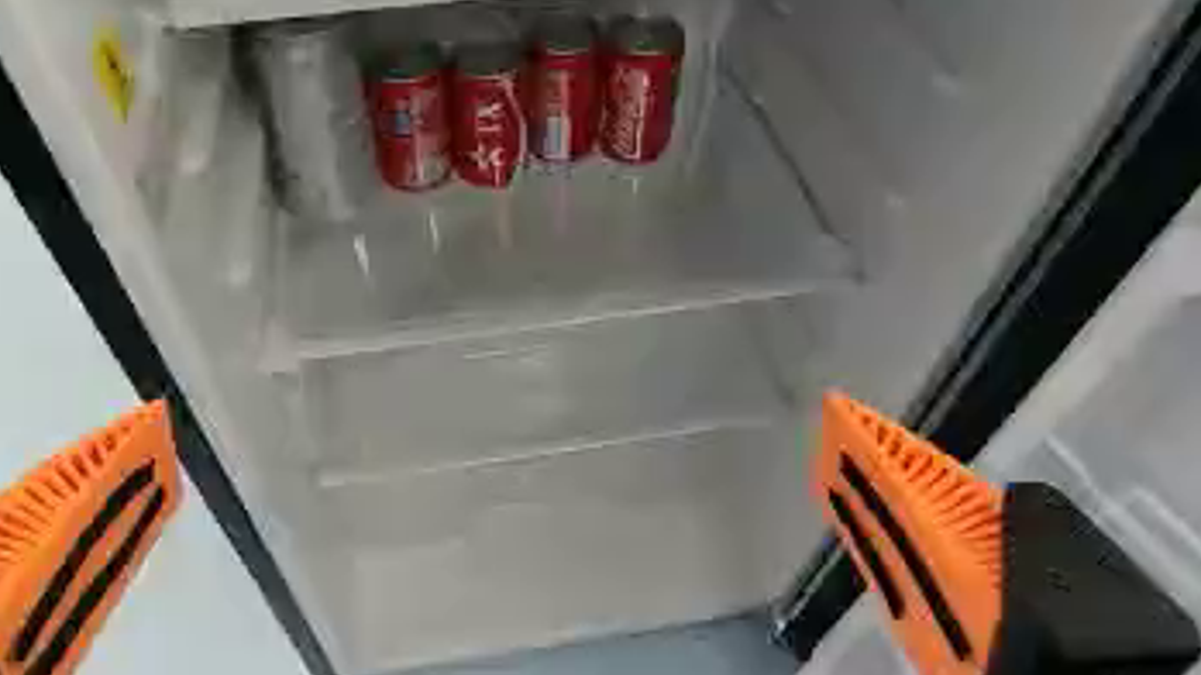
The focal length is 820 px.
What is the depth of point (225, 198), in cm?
44.7
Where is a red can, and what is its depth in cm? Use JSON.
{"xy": [645, 49], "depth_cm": 57.4}
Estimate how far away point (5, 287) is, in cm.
107.3
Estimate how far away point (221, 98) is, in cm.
45.7
